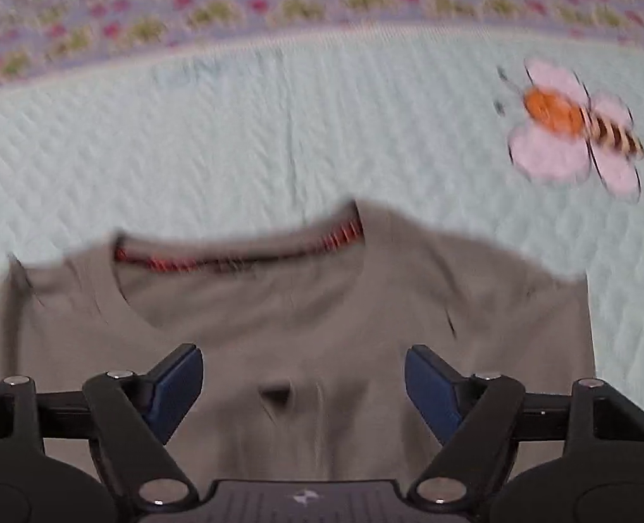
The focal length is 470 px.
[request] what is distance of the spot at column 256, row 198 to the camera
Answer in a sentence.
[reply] In this image, the depth of the spot at column 256, row 198 is roughly 29.1 centimeters.
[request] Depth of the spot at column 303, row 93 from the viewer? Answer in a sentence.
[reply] The distance between the lens and the spot at column 303, row 93 is 36.3 centimeters.
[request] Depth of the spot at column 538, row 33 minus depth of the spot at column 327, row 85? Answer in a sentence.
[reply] The front-to-back separation from the spot at column 327, row 85 back to the spot at column 538, row 33 is 7.7 centimeters.
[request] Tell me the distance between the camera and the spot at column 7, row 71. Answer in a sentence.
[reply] The range from the camera to the spot at column 7, row 71 is 44.2 centimeters.
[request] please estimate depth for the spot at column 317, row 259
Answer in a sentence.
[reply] From where the picture was taken, the spot at column 317, row 259 is about 25.7 centimeters away.
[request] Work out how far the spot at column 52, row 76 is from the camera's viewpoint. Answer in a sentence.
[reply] Looking through the camera, the spot at column 52, row 76 is about 41.6 centimeters away.
